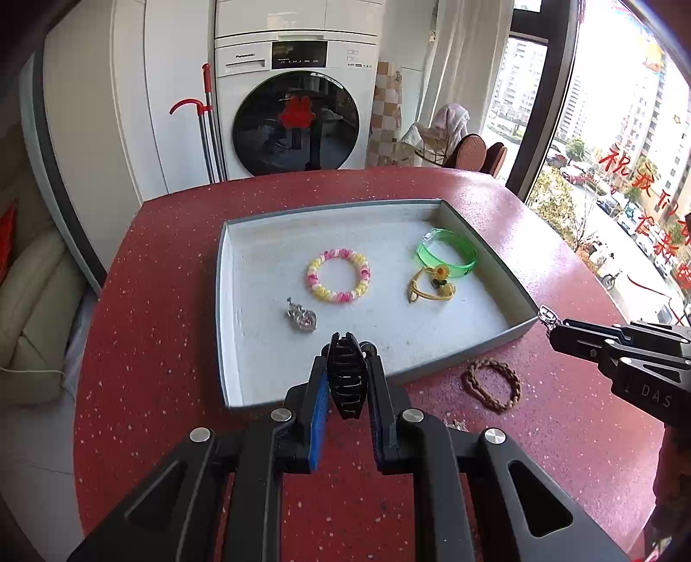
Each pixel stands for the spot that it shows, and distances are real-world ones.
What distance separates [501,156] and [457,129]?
7.09 inches

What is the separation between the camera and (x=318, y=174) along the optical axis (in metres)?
0.435

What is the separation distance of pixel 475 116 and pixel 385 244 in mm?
921

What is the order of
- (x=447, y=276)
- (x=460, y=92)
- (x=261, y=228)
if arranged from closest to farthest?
(x=447, y=276) → (x=261, y=228) → (x=460, y=92)

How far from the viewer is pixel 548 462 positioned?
0.499 ft

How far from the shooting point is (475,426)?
181mm

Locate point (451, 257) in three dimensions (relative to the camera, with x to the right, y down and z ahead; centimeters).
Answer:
(12.7, -4.6, 30.7)

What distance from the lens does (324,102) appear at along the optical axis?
0.801 meters

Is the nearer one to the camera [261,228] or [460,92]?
[261,228]

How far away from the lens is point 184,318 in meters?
0.226

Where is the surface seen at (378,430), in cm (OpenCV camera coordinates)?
(0.9, 4.0, 7.2)

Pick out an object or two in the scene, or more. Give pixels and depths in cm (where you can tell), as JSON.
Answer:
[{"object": "silver heart pendant", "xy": [302, 318], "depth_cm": 23.1}, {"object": "brown braided bracelet", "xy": [493, 385]}, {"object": "yellow cord bracelet", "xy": [432, 285]}, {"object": "green translucent bangle", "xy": [447, 255]}, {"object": "grey tray", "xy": [225, 311], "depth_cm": 21.1}, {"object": "red speckled table", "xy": [151, 303], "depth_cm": 23.4}]

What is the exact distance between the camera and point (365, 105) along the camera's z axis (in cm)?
86.8

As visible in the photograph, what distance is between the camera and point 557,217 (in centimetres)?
336.2

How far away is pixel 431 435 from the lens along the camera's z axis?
0.214 ft

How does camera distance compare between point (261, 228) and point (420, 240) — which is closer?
point (261, 228)

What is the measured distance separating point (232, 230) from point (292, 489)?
0.262 metres

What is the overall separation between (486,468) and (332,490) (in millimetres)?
138
